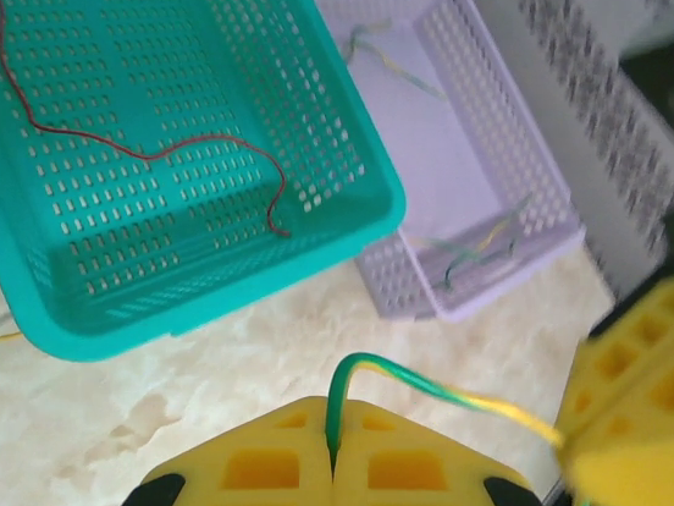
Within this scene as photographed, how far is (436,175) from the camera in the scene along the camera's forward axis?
21.46 inches

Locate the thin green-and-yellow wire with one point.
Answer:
[418, 378]

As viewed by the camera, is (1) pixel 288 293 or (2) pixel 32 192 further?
(1) pixel 288 293

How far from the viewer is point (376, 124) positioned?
1.706ft

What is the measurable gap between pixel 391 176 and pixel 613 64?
45.8 cm

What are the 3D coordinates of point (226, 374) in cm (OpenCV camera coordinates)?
(-8.4, 9.2, 36.4)

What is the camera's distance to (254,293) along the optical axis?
28.2cm

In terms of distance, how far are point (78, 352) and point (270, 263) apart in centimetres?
12.3

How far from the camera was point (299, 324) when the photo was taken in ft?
1.337

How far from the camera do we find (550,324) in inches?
22.79

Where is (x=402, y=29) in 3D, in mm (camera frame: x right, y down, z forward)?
(80, -274, 586)

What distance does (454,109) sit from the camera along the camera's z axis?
1.941 ft

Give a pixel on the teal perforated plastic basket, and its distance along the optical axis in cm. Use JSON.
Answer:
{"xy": [230, 304], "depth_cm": 27.3}

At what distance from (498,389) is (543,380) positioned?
0.076 metres

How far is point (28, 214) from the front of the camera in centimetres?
31.2

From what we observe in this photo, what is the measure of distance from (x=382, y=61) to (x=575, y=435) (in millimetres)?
511

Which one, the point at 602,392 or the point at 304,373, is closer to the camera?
the point at 602,392

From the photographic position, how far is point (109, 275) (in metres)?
0.338

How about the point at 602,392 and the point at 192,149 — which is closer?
the point at 602,392
